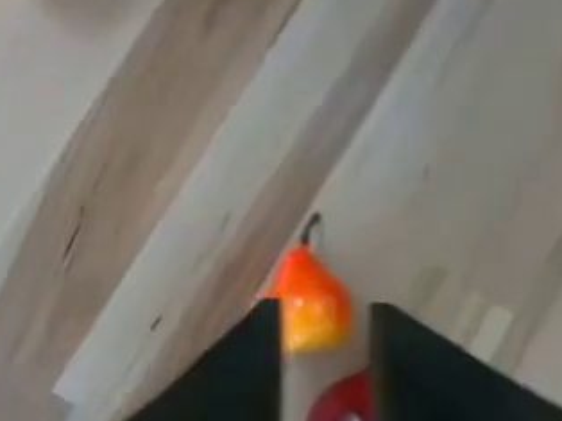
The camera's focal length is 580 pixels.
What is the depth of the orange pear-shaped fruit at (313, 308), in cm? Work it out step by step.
Real size ≈ 3.8 cm
Edges: (298, 244), (324, 351)
Apparent size = sqrt((324 - 298)^2 + (351 - 244)^2) = 110 px
Distance = focal length * real size / apparent size = 580 * 3.8 / 110 = 20.0 cm
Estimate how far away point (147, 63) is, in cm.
21.4
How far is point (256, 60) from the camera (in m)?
0.217
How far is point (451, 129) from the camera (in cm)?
22.2
